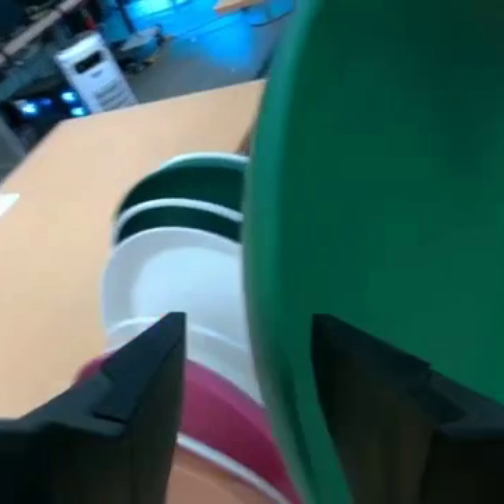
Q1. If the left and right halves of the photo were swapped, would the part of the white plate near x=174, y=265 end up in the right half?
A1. Yes

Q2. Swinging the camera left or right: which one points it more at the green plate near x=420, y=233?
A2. Right

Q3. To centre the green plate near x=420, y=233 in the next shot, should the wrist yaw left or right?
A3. Right

